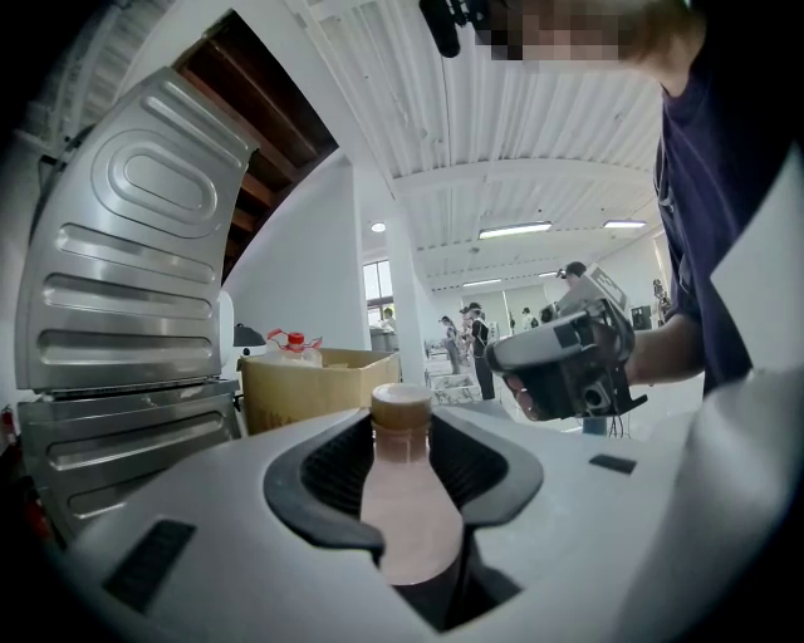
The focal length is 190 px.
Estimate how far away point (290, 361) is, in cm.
60.5
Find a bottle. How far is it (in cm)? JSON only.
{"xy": [294, 353], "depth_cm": 65.7}
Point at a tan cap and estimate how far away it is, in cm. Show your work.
Position in the image: (400, 407)
Opposite edges: (372, 406), (430, 406)
Size in pixels = 430 - 372 = 58 px
True size ~ 3.2 cm
Distance from the camera = focal length * true size / size in pixels = 190 * 3.2 / 58 = 10.5 cm
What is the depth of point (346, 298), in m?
1.20
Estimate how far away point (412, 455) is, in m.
0.10
